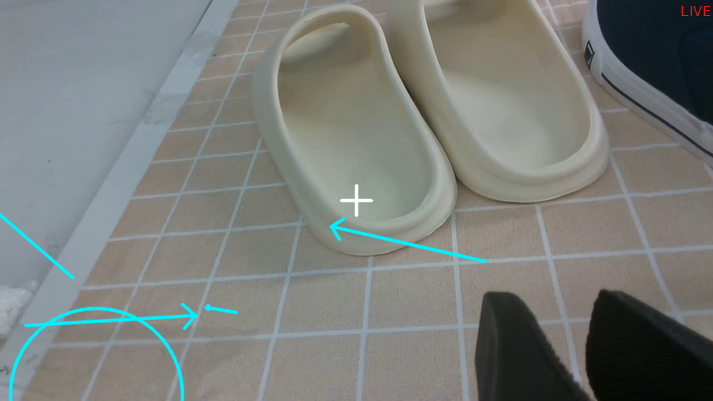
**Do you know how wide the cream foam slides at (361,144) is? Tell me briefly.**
Looks like 10.4 centimetres.

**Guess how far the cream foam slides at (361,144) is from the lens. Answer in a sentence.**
It's 37.5 centimetres away.

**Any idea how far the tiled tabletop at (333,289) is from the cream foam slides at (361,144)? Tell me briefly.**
Just about 12.1 centimetres.

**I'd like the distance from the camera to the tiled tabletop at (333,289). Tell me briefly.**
Depth: 30.4 centimetres.

